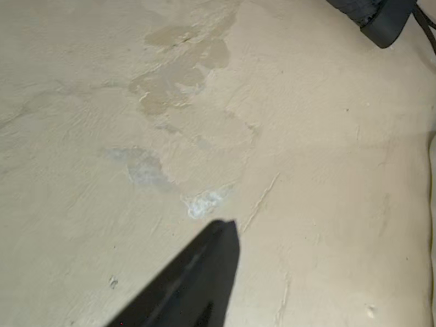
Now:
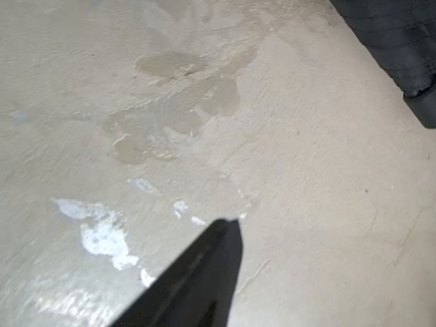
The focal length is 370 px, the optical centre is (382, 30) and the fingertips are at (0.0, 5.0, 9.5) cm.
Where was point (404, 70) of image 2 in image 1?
[352, 4]
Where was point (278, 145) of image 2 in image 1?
[268, 84]
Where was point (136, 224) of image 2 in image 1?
[168, 159]
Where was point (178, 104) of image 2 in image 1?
[183, 64]
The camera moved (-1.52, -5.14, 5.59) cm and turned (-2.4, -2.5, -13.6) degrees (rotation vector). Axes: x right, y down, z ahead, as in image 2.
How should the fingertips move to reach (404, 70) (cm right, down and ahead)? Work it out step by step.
Match in image 1: (352, 4)
Lens distortion: small
Without the rotation = (352, 4) rotated by (2.4, 2.5, 13.6) degrees = (377, -16)
Shift in y = -16 − 70 = -86 px
Pixels from centre = -16 − 30 = -46 px
Depth = (focal length × move down − pixels from centre × move ahead) / shift = (370 × (-5.14) − (-46) × 5.59) / (-86) = (-1901.8 − (-257.14)) / (-86) = -1644.66 / (-86) = 19.1 cm
Right of the camera = (x − centre x) × depth / focal length = (404 − 382) × 19.1 / 370 = 1.1 cm
Down from the camera = (y − centre y) × depth / focal length = (70 − 30) × 19.1 / 370 = 2.1 cm
From the fingertips = (right, down, depth) − fingertips = (1.1, 2.1, 19.1) − (0.0, 5.0, 9.5) = (1.1, -2.9, 9.6) cm
Between the fingers? no
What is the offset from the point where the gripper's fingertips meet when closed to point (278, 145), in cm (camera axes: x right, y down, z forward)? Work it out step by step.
Match in image 1: (268, 84)
Lens distortion: small
Without the rotation = (268, 84) rotated by (2.4, 2.5, 13.6) degrees = (278, 42)
Shift in y = 42 − 145 = -103 px
Pixels from centre = 42 − 30 = 12 px
Depth = (focal length × move down − pixels from centre × move ahead) / shift = (370 × (-5.14) − 12 × 5.59) / (-103) = (-1901.8 − 67.08) / (-103) = -1968.88 / (-103) = 19.1 cm
Right of the camera ≈ -5.4 cm
Down from the camera ≈ 5.6 cm
From the fingertips = (right, down, depth) − fingertips = (-5.4, 5.6, 19.1) − (0.0, 5.0, 9.5) = (-5.4, 0.6, 9.6) cm
Between the fingers? no
